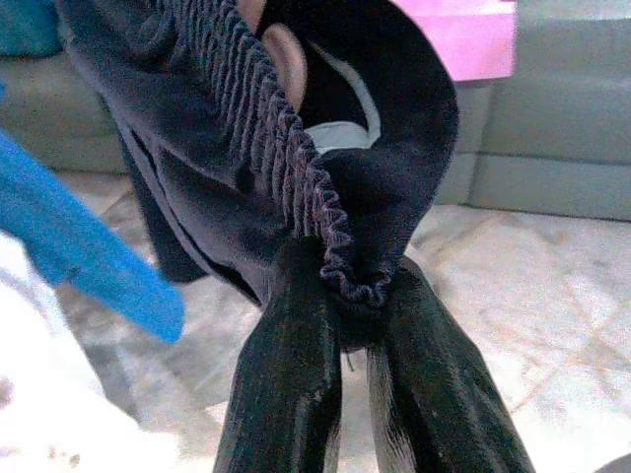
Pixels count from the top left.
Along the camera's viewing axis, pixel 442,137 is 109 millimeters out.
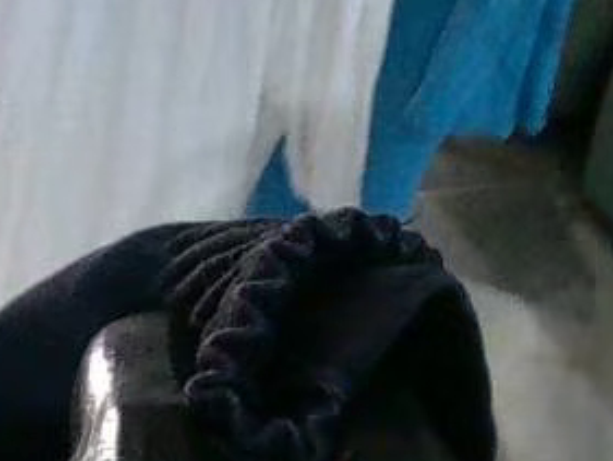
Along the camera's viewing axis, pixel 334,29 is 630 millimeters out.
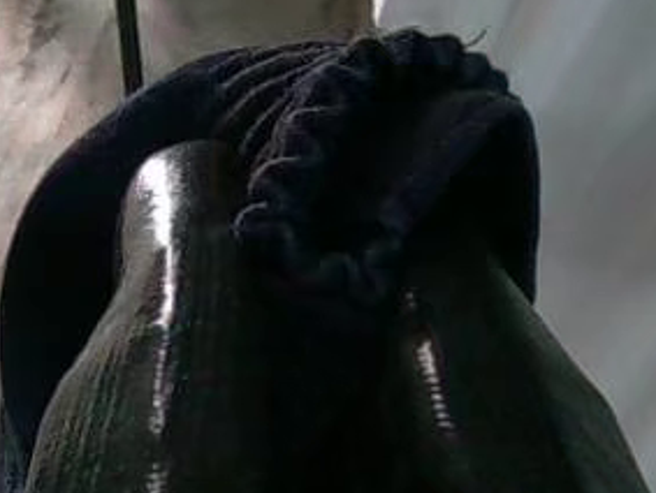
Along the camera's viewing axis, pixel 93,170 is 110 millimeters out.
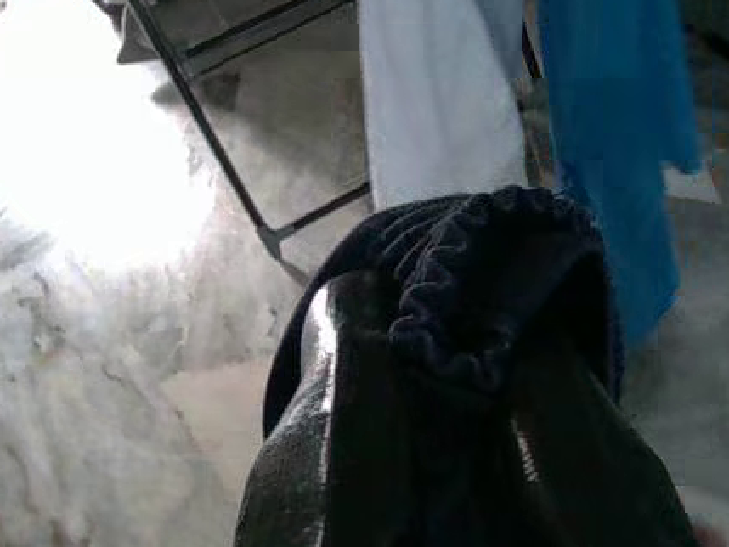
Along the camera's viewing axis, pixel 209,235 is 1263 millimeters out.
